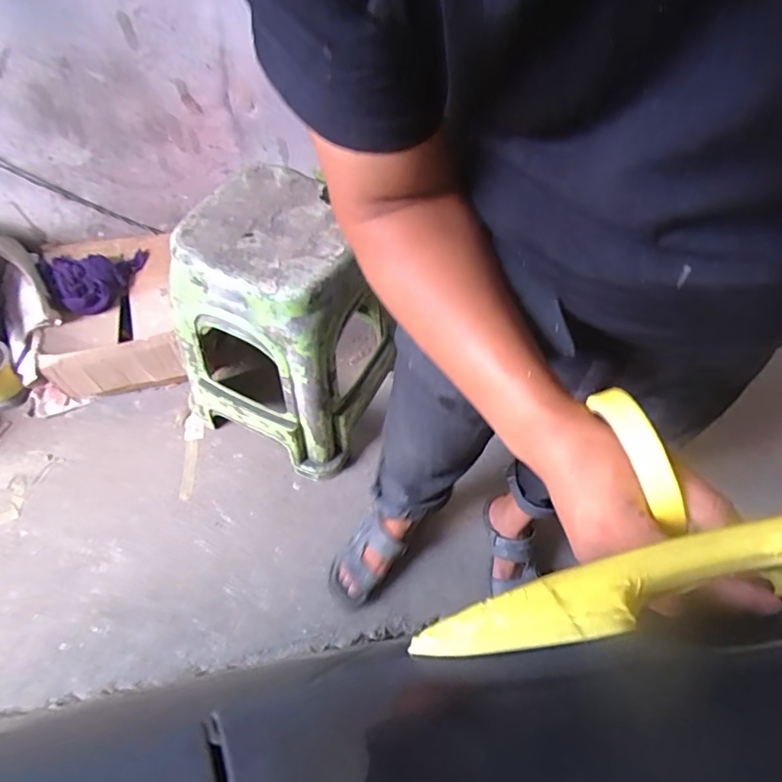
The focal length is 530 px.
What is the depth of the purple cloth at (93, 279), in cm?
119.0
